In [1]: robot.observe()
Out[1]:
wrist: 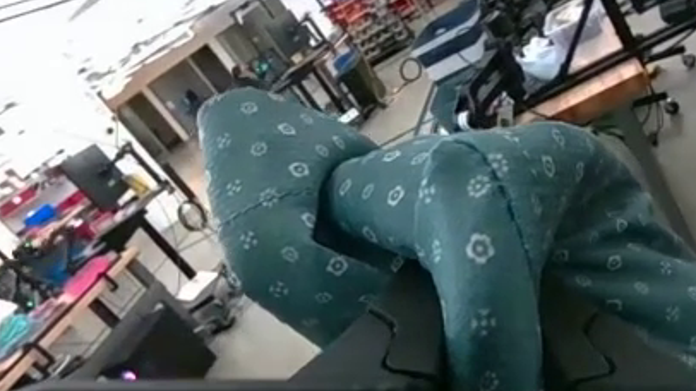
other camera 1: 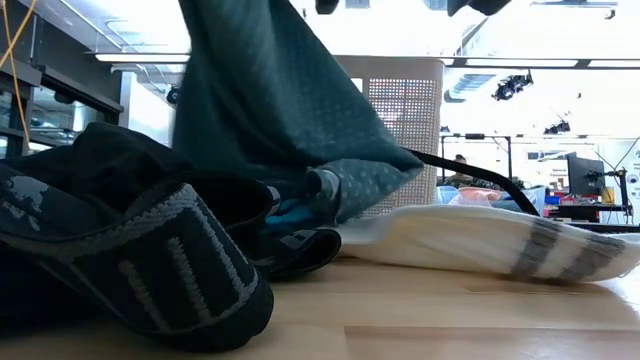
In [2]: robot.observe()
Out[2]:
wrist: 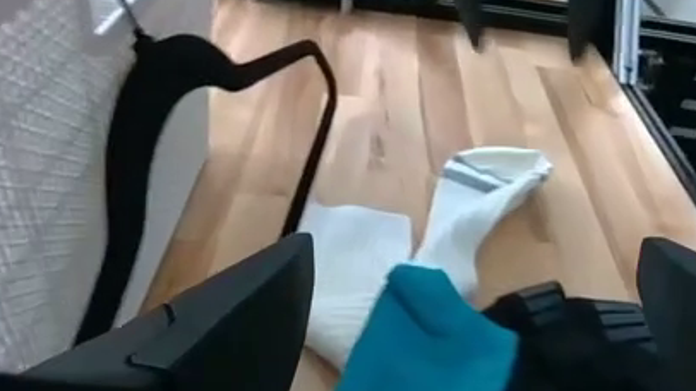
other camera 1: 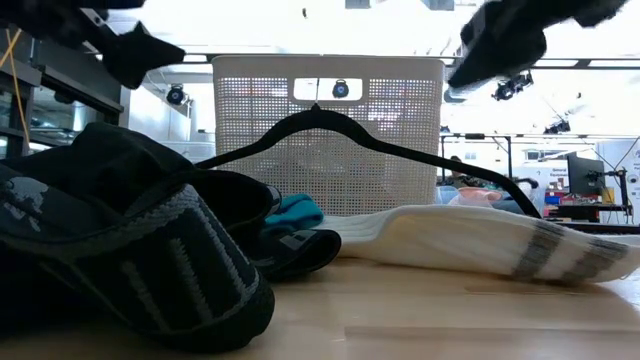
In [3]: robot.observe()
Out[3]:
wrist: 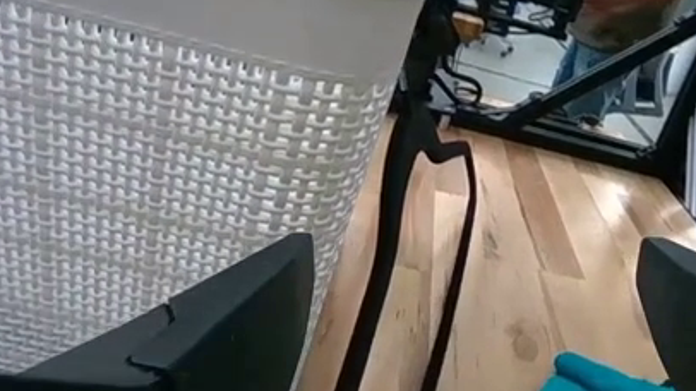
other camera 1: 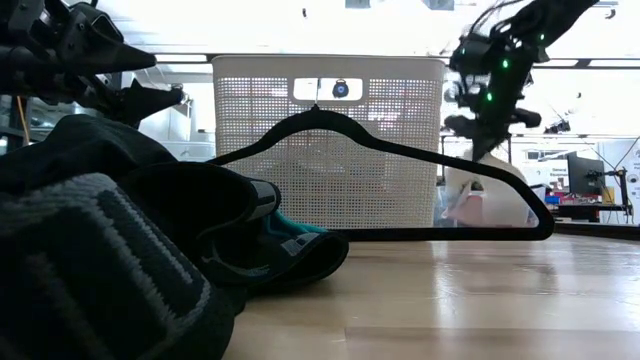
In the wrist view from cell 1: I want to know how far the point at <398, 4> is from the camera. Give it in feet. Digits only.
15.4
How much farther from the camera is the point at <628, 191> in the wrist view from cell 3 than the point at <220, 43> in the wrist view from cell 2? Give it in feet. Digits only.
0.6
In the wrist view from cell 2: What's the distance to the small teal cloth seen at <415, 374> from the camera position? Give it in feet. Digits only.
0.9
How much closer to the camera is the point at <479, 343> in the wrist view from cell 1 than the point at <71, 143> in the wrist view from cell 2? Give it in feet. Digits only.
0.4
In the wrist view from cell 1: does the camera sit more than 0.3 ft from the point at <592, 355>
no
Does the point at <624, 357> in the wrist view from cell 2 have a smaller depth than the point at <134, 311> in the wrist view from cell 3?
no
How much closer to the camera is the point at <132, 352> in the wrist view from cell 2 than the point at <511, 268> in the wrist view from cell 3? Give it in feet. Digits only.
1.4
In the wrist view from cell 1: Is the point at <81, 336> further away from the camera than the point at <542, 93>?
yes
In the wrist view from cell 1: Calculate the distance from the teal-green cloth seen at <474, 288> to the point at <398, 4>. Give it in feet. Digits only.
16.2
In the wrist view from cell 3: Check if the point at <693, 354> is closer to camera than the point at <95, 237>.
yes
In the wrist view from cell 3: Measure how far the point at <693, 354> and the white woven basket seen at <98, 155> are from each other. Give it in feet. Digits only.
0.5
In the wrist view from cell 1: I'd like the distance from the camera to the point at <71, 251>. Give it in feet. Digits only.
10.7
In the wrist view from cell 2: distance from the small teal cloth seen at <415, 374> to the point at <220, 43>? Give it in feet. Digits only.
1.4
